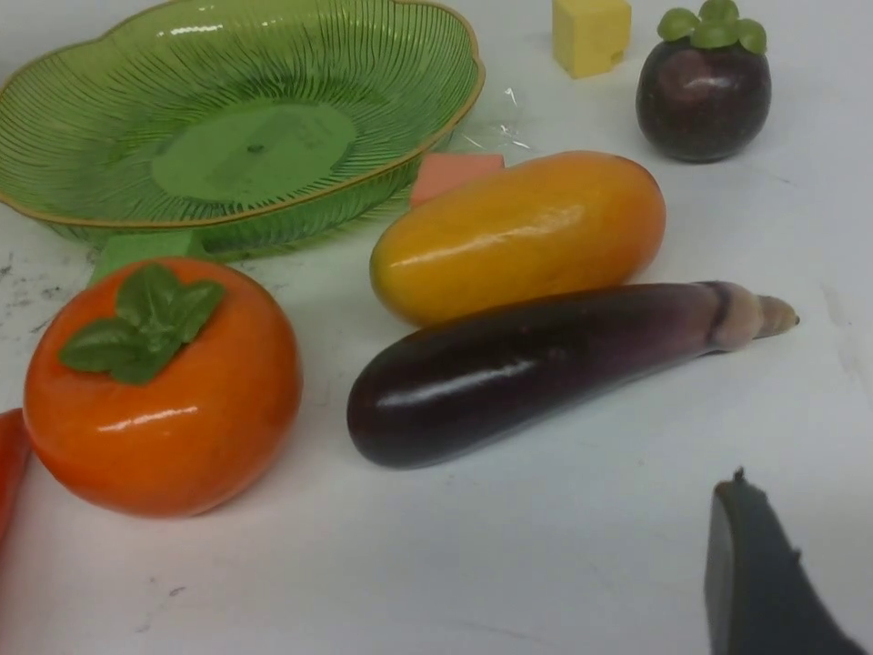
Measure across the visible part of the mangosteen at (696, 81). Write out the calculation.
True size ~ 5.9 cm
Edge pixels: (638, 81), (771, 81)
Size in the image = 771 - 638 = 133 px
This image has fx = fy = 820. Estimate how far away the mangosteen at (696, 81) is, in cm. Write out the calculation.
Distance = focal length * true size / size in the image = 820 * 5.9 / 133 = 36.4 cm
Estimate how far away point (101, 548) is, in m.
0.262
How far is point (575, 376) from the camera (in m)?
0.267
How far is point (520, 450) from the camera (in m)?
0.279
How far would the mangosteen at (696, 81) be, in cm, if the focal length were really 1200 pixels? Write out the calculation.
Distance = focal length * true size / size in the image = 1200 * 5.9 / 133 = 53.2 cm
